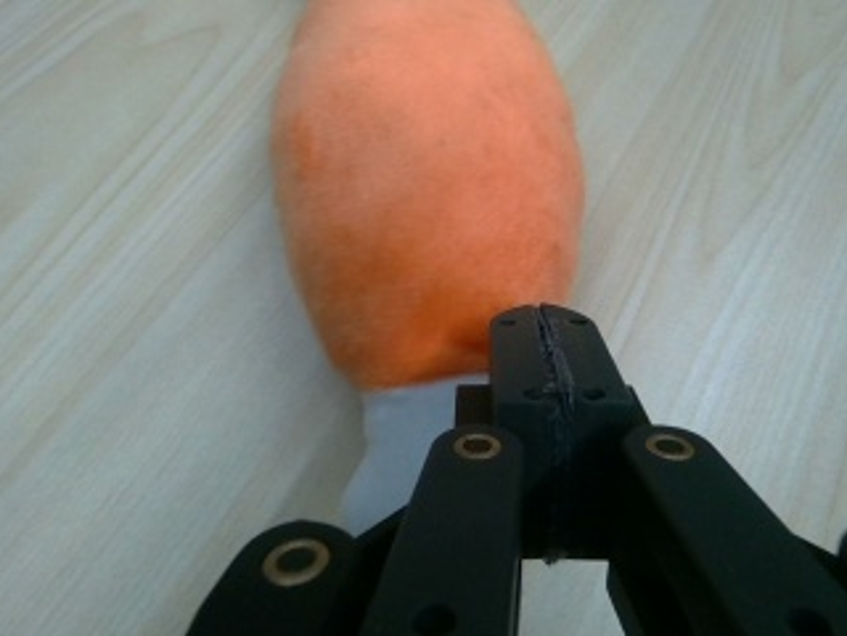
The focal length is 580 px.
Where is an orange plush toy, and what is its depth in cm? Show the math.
Location: (427, 155)
Edges: (295, 274), (580, 214)
Size in pixels = √((580 − 295)² + (274 − 214)²) = 291 px
Real size ≈ 6.5 cm
Depth = focal length × real size ÷ size in pixels = 580 × 6.5 ÷ 291 = 13.0 cm
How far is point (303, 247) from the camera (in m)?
0.12
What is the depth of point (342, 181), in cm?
12.1
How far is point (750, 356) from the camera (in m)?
0.17
